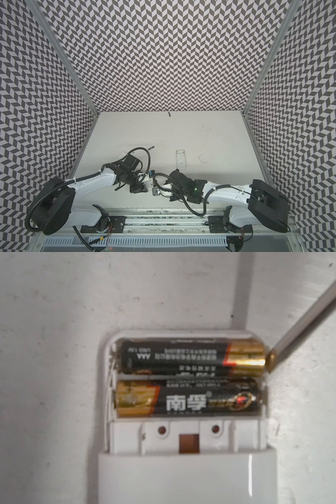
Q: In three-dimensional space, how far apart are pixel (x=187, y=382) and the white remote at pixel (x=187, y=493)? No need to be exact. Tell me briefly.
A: Around 28 mm, point to point.
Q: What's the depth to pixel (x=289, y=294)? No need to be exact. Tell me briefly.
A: About 102 mm.
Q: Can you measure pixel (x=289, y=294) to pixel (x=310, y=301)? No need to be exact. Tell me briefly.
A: Looks like 8 mm.
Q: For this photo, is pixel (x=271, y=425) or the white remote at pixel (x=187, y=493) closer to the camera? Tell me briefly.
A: That's the white remote at pixel (x=187, y=493).
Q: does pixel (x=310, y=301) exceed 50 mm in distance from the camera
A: Yes.
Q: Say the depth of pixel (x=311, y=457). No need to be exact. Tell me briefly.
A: I'd say 103 mm.
